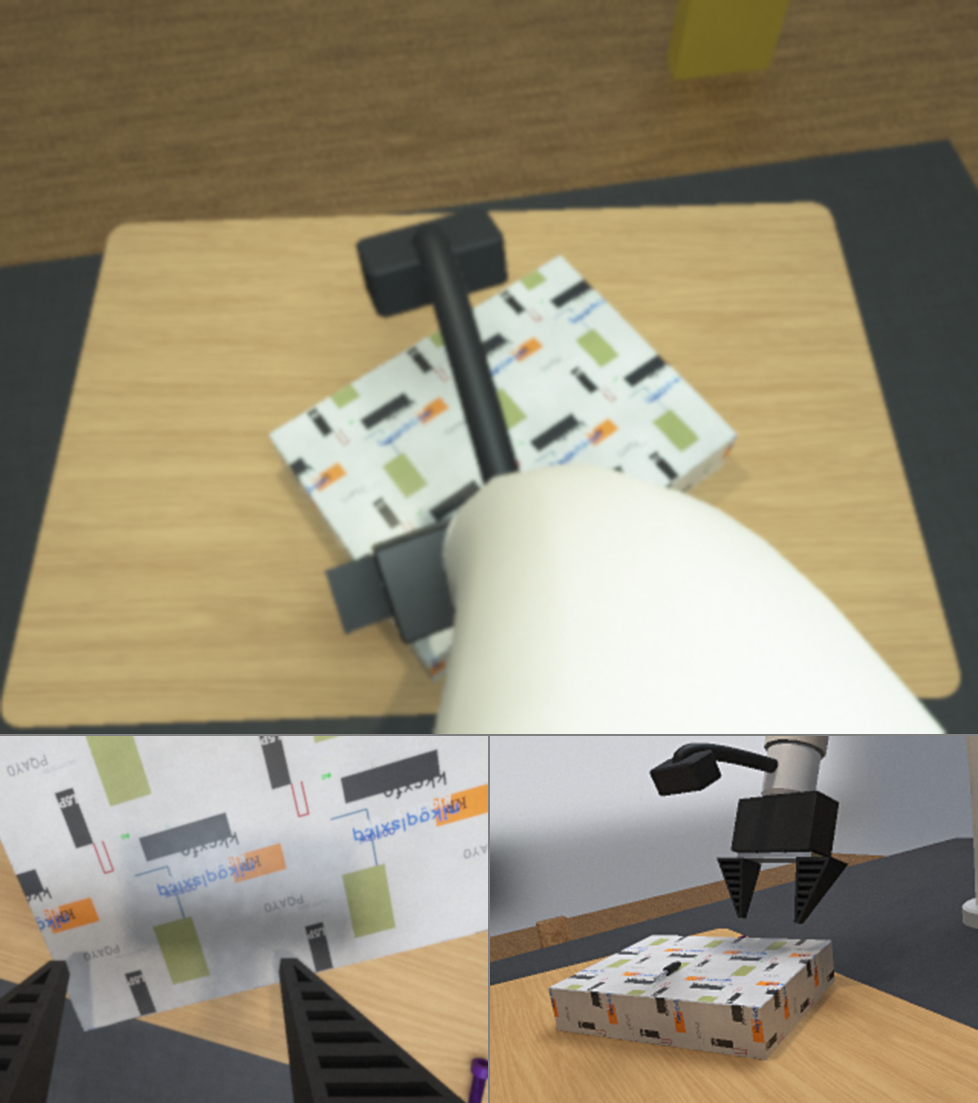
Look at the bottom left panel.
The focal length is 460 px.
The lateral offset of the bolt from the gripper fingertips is 14.4cm to the right.
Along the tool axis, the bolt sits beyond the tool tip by 1.7cm.
